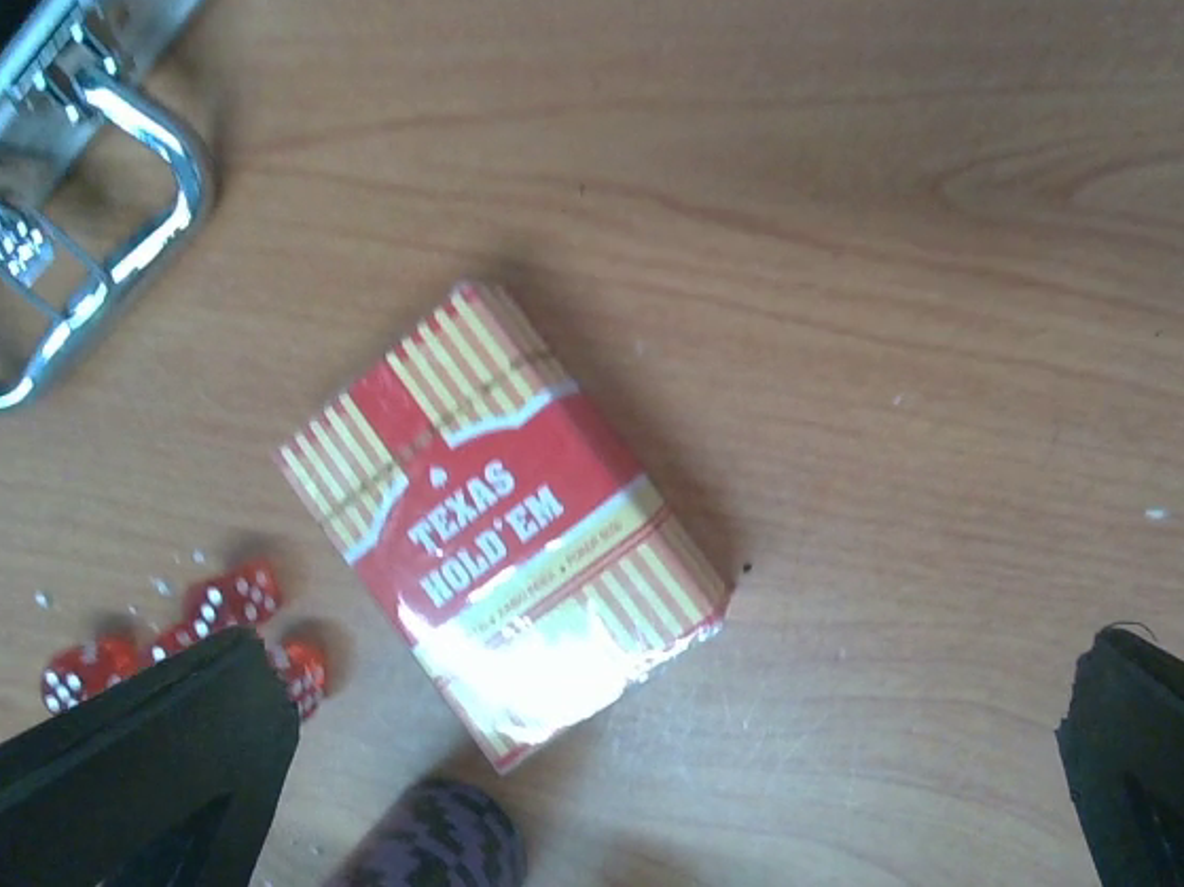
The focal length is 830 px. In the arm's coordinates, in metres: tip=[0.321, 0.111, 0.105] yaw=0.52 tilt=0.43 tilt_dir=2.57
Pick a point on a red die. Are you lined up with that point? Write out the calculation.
Red die: at (100, 663)
Going straight down, the gripper lands at: (764, 499)
Error right in the image: about -0.175 m
Error up in the image: about -0.052 m
Image right, in the arm's axes = (cos(yaw), sin(yaw)) = (cos(0.52), sin(0.52)) = (0.868, 0.497)
Image up, in the arm's axes = (-sin(yaw), cos(yaw)) = (-0.497, 0.868)
Move = error right * image right + error up * image up = -0.175 * (0.868, 0.497) + (-0.052) * (-0.497, 0.868) = (-0.126, -0.132) m
Target = tip + move = (0.321, 0.111) + (-0.126, -0.132) = (0.195, -0.021) m
Length of the move = sqrt((-0.126)^2 + (-0.132)^2) = 0.182 m
Lined up (within 0.02 m)? 0.182 >= 0.02, so no
